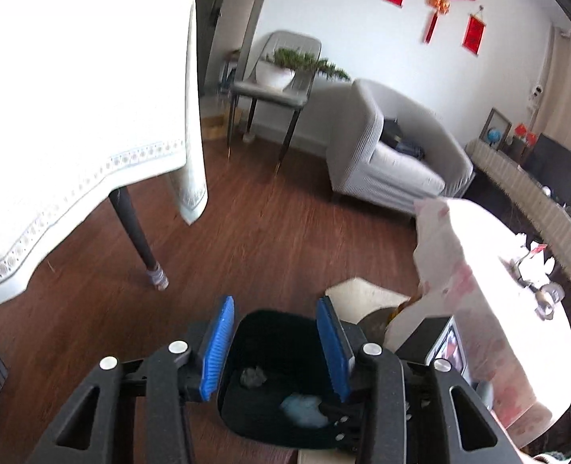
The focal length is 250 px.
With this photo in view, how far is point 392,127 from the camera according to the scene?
1273 mm

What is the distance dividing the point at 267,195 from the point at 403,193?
2.208ft

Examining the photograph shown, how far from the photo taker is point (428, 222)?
367mm

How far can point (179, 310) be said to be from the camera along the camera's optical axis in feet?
2.06

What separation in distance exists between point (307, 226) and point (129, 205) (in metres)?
0.76

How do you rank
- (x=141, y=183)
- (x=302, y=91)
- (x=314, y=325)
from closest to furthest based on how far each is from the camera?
(x=314, y=325) < (x=141, y=183) < (x=302, y=91)

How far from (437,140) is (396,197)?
50.3 centimetres

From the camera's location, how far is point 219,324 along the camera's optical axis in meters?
0.09

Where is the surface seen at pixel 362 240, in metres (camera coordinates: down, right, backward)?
(0.040, 0.357, -1.102)

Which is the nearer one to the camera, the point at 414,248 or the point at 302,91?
the point at 414,248

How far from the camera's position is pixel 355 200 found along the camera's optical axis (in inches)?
53.99

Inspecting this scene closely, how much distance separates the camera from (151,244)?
764mm

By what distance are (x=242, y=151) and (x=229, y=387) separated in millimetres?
1302

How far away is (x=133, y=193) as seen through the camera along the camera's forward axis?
3.029 feet

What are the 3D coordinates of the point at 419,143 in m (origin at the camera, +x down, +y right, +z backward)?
(-0.544, 0.825, -1.283)

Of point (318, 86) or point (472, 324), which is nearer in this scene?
point (472, 324)

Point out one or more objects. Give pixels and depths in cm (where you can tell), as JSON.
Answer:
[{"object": "chair", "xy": [297, 99], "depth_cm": 112.0}, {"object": "grey ball", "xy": [252, 376], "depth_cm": 51.9}, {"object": "white cloth", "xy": [58, 114]}, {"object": "pale blue scrap", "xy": [303, 410]}, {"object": "grey armchair", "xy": [389, 150], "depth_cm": 108.5}]

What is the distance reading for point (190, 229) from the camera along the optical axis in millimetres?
868
